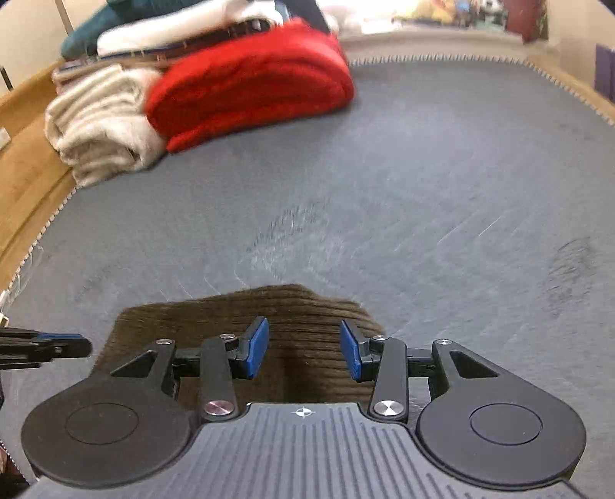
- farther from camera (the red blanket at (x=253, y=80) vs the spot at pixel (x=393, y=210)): The red blanket at (x=253, y=80).
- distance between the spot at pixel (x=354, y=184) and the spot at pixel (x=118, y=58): 89.7 cm.
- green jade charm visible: False.
